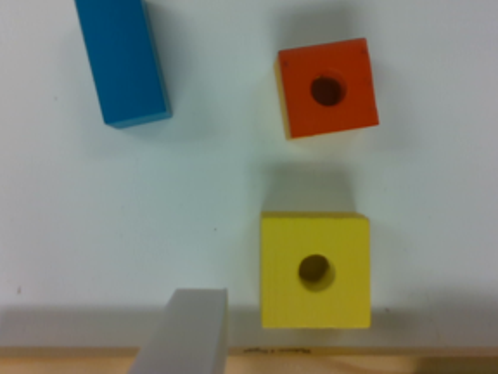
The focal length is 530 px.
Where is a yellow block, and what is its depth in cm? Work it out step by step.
Location: (315, 251)
Endpoints: (315, 213), (315, 326)
Apparent span = 326 − 213 = 113 px
True span ≈ 5.1 cm
Distance from the camera = focal length × true span / apparent span = 530 × 5.1 / 113 = 23.9 cm
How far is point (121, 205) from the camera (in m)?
0.269
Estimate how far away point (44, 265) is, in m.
0.269
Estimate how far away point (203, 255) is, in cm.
27.0
